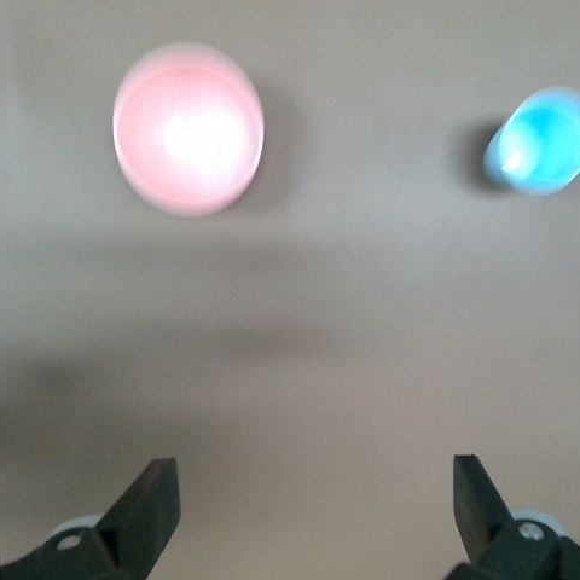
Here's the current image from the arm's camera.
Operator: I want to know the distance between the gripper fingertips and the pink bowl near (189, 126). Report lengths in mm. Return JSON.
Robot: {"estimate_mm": 401}
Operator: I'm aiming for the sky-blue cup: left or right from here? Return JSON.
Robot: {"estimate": "right"}
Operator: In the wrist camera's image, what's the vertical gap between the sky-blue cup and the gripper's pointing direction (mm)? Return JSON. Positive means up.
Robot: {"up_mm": 169}
